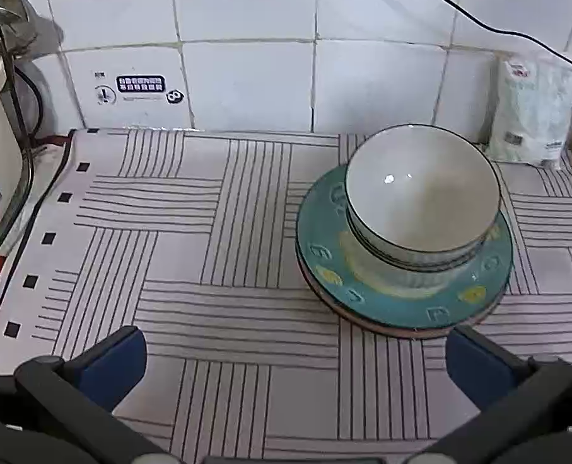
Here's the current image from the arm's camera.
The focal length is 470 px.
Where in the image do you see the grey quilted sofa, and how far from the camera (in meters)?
I don't see any grey quilted sofa in this image.
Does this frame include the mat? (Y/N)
Y
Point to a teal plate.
(475, 298)
